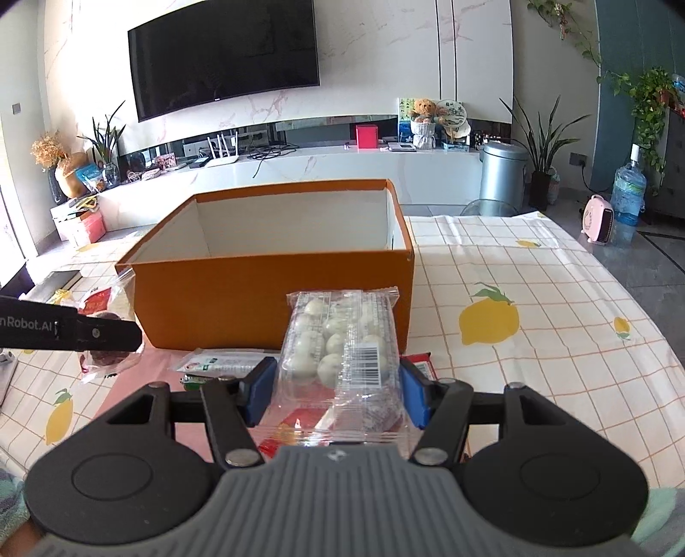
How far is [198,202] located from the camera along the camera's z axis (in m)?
0.44

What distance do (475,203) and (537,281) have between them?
4.724 ft

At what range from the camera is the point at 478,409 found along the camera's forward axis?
0.272 feet

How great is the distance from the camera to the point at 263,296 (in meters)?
0.28

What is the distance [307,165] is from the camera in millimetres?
1607

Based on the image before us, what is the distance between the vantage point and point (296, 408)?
0.12m

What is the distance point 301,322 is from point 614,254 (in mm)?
1794

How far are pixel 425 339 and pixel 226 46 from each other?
1.84 m

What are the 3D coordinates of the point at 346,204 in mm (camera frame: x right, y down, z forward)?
(9, -117, 433)

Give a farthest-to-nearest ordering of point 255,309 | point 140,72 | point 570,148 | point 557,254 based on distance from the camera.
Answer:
point 570,148, point 140,72, point 557,254, point 255,309

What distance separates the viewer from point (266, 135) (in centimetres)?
174.6

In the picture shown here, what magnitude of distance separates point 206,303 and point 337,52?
1.75 metres

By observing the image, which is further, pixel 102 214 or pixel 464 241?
pixel 102 214

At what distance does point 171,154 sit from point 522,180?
2111 mm

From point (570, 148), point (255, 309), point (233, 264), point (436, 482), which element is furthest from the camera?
point (570, 148)

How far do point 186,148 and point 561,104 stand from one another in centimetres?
246.6

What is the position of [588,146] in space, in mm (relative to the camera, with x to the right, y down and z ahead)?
(1755, -1001, 1584)

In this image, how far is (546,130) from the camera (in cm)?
154.3

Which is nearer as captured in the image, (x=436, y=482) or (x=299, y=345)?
(x=436, y=482)

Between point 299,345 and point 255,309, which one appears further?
point 255,309

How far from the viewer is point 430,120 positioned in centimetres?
154.7

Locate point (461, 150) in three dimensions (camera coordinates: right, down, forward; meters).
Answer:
(0.670, -0.762, 1.562)

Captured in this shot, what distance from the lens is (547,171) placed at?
157.1 cm
